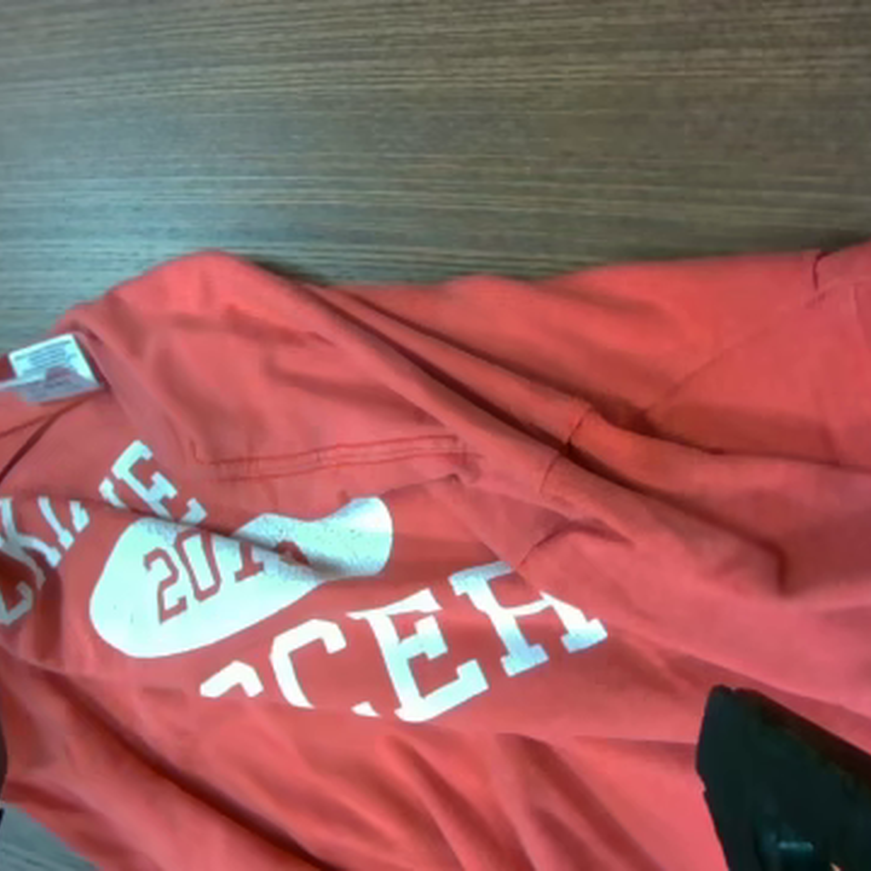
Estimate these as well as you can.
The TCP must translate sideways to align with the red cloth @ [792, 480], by 0.130m to the right.
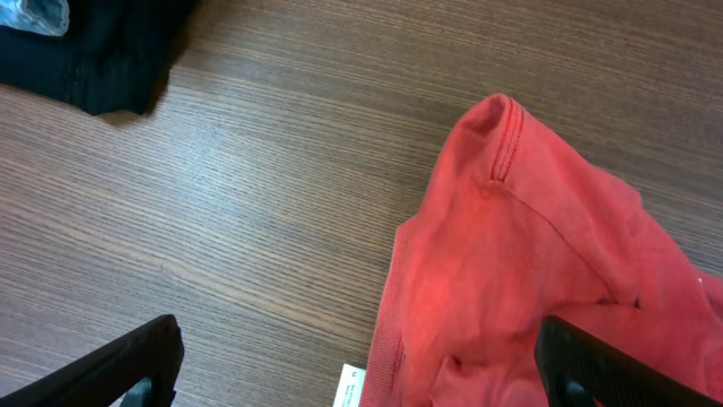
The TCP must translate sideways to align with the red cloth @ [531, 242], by 0.094m to the right.
